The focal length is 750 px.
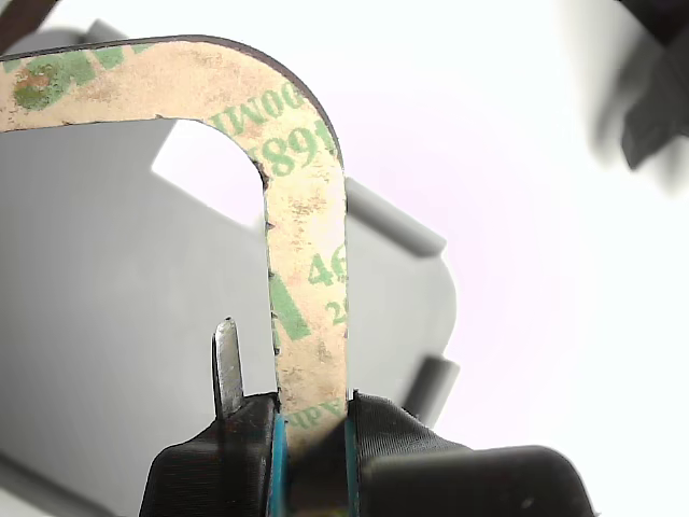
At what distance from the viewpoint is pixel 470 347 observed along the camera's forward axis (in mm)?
410

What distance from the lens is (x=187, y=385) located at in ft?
1.02

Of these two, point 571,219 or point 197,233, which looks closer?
point 197,233

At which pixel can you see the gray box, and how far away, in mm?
[109, 324], 300 mm

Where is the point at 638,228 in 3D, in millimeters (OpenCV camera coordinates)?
(188, -31, 463)

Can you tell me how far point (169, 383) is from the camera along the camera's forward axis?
30.9 centimetres

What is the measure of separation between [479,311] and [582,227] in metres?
0.09

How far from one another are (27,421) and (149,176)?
0.396 ft

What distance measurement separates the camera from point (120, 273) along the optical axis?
303 mm

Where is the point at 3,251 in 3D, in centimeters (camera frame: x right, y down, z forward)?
(-15.1, -1.0, 28.3)

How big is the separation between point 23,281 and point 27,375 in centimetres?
4.0

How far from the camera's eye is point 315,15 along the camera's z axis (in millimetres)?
375

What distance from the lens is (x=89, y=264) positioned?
29.8 centimetres

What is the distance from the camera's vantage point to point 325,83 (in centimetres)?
37.8

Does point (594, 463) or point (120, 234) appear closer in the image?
point (120, 234)

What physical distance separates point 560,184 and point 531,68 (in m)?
0.07

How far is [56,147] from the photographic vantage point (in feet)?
0.96
